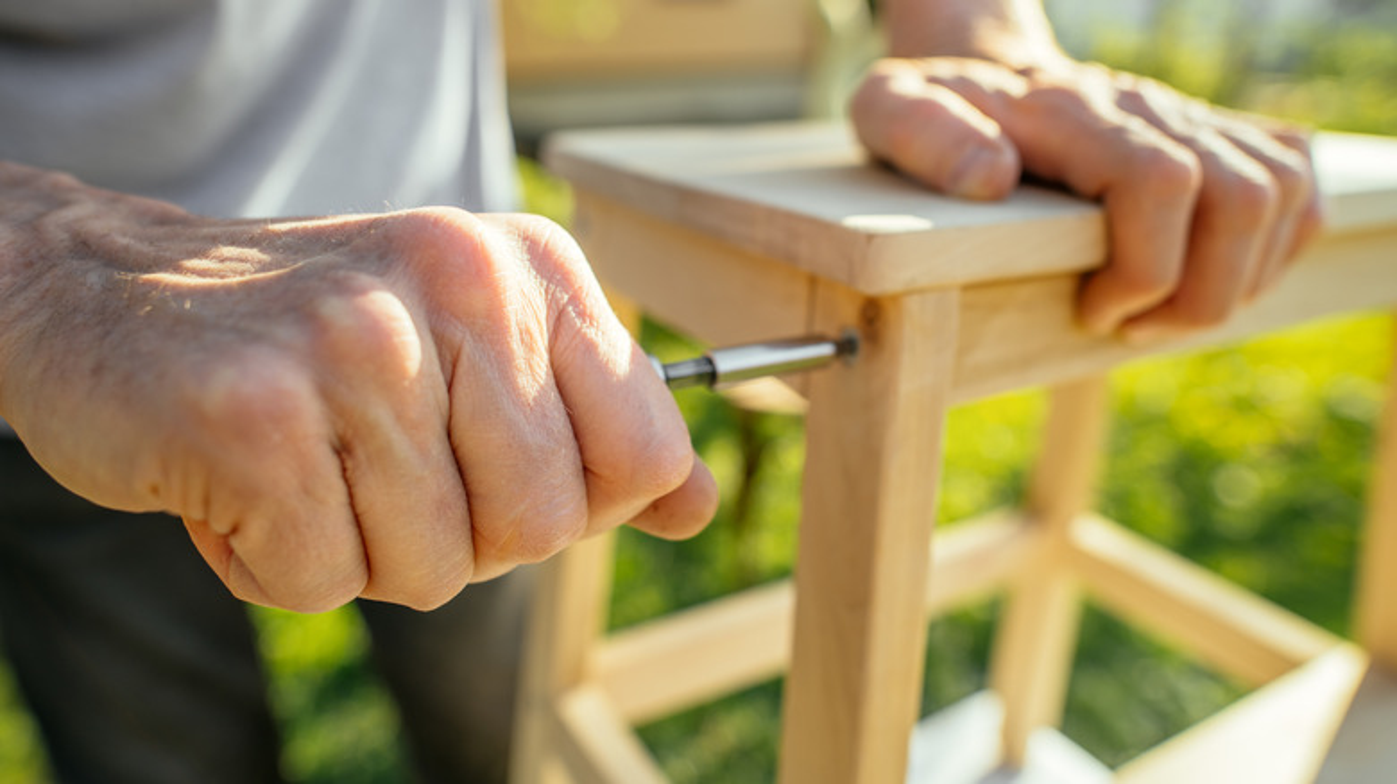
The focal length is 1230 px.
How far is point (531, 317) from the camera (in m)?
0.234
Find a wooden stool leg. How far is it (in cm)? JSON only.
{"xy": [1048, 577], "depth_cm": 66.5}
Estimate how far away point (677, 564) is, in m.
0.958
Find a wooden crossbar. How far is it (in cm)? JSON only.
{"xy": [765, 625], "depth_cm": 56.7}
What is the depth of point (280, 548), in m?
0.219
